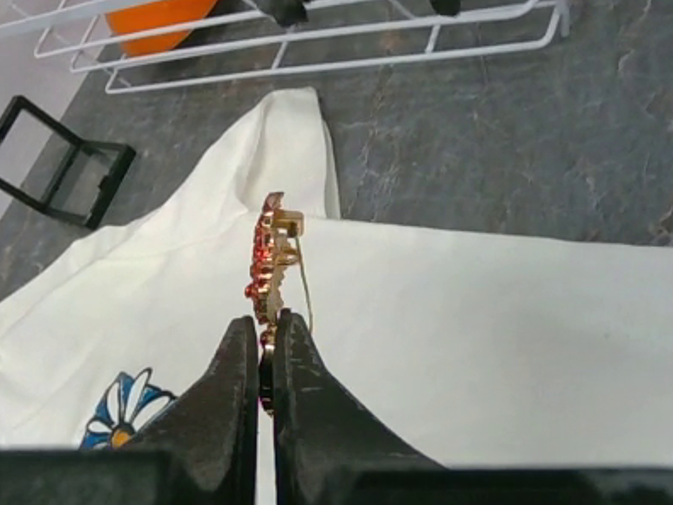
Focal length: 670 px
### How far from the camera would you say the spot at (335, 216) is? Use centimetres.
35.3

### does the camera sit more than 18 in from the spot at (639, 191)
No.

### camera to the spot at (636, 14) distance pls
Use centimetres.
31.4

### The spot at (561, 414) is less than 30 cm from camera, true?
Yes.

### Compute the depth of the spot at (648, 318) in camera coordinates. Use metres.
0.251

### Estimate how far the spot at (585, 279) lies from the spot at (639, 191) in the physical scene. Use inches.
1.7

